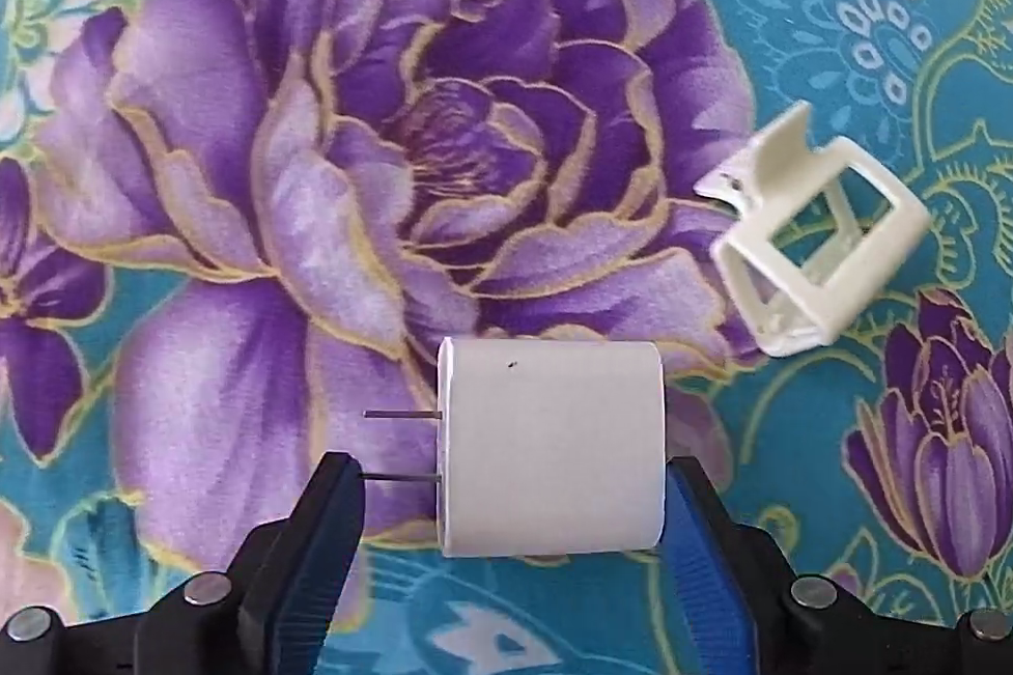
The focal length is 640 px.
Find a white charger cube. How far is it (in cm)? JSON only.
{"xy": [552, 430], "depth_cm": 11.0}
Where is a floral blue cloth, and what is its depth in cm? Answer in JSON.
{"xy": [229, 56], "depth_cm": 14.2}
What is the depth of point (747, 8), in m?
0.167
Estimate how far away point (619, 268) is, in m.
0.151
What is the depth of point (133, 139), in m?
0.134
